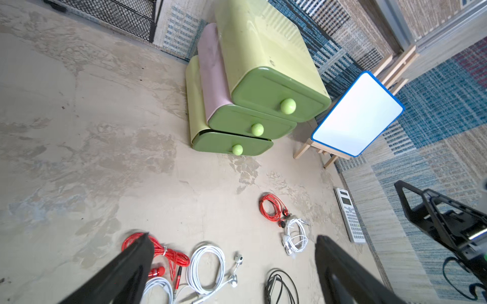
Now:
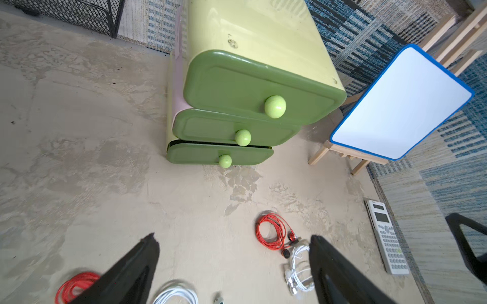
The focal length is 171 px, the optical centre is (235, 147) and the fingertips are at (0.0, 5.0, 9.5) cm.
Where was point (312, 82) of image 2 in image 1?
[313, 91]
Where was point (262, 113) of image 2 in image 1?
[277, 110]
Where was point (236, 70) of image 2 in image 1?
[272, 79]
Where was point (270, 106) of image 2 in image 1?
[286, 106]
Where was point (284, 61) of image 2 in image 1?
[297, 76]
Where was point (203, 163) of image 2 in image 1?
[217, 152]
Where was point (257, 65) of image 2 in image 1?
[286, 78]
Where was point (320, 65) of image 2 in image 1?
[315, 80]
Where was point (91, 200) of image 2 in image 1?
[135, 177]
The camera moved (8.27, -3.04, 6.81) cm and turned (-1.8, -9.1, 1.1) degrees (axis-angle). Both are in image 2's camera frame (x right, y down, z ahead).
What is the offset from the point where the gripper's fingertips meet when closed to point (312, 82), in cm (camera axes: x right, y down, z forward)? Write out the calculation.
In image 1: (313, 91)
Lens distortion: small
With the camera's turn undone = (313, 91) rotated by (1.8, 9.1, -1.1) degrees = (349, 78)
Parallax in x = 349 - 312 = 37 px
Pixels from centre = 349 - 235 = 114 px
Depth = (focal length * move right - pixels from centre * move ahead) / parallax = (171 * 8.27 - 114 * 6.81) / 37 = (1414.17 - 776.34) / 37 = 637.83 / 37 = 17.2 cm
Right of the camera ~ 7.7 cm
Down from the camera ~ -6.2 cm
Offset = (right, down, depth) - fingertips = (7.7, -6.2, 17.2) - (0.0, 5.0, 9.5) = (7.7, -11.2, 7.7) cm
Between the fingers? no
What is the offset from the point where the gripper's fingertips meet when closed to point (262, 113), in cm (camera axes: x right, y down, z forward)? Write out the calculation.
In image 1: (277, 110)
Lens distortion: small
With the camera's turn undone = (277, 110) rotated by (1.8, 9.1, -1.1) degrees = (307, 101)
Parallax in x = 307 - 262 = 45 px
Pixels from centre = 307 - 235 = 72 px
Depth = (focal length * move right - pixels from centre * move ahead) / parallax = (171 * 8.27 - 72 * 6.81) / 45 = (1414.17 - 490.32) / 45 = 923.85 / 45 = 20.5 cm
Right of the camera ~ 3.3 cm
Down from the camera ~ -3.9 cm
Offset = (right, down, depth) - fingertips = (3.3, -3.9, 20.5) - (0.0, 5.0, 9.5) = (3.3, -8.9, 11.0) cm
Between the fingers? no
